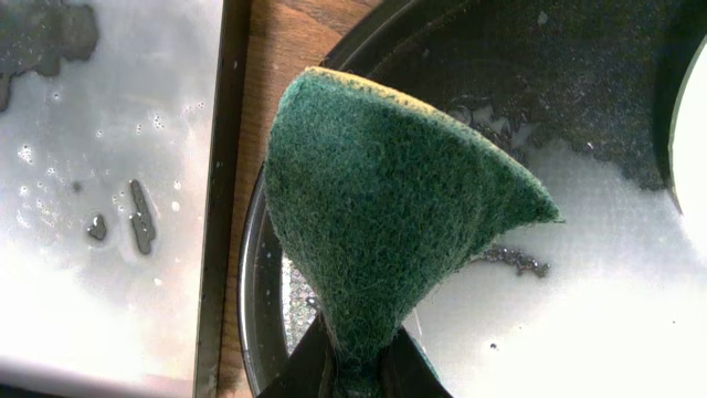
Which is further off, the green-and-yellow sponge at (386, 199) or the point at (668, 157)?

point at (668, 157)

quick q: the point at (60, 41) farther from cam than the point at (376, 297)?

Yes

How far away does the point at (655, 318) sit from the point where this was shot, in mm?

178

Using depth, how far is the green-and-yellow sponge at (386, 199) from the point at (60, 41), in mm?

204

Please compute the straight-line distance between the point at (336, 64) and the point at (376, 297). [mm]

113

